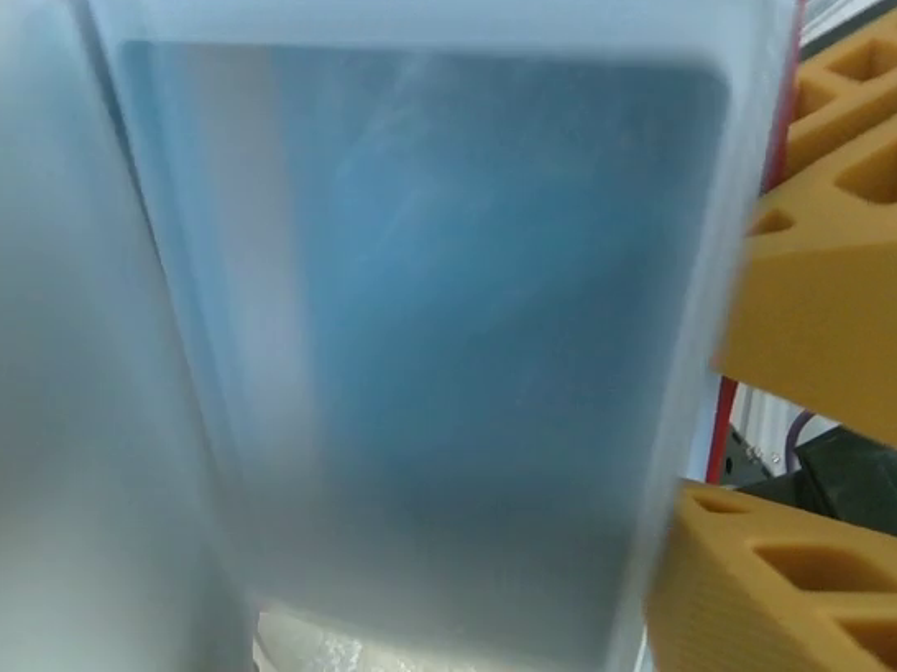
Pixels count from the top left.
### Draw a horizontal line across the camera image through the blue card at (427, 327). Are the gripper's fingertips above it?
No.

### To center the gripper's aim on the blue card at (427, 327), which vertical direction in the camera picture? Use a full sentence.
Per the wrist feed, pointing the jaws at the blue card at (427, 327) needs a move up.

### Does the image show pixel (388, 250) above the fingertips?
Yes.

